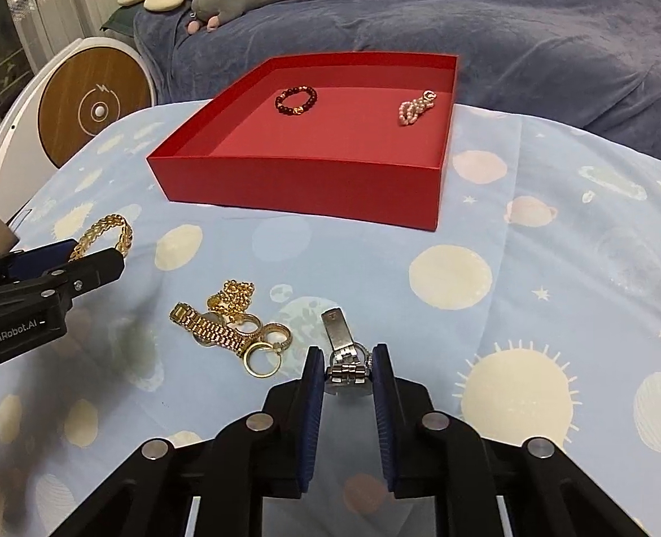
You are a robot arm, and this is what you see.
the depth at the spot at (x=205, y=96)? Say it as you would aloud. thirty-nine inches
What is the direct line distance between the spot at (x=126, y=344) and the spot at (x=422, y=136)? Say it as you would aloud. twelve inches
Can you tell how far the spot at (x=165, y=368) is from the camera? Say it as you would aloud. seven inches
How far does the camera sit from the spot at (x=422, y=136)? Say it as you would aloud. twelve inches
The spot at (x=454, y=409) is how far from the camera? Say it as you would aloud. six inches
What's the camera's distance to the spot at (x=126, y=344)? Say it as you would aloud. eight inches
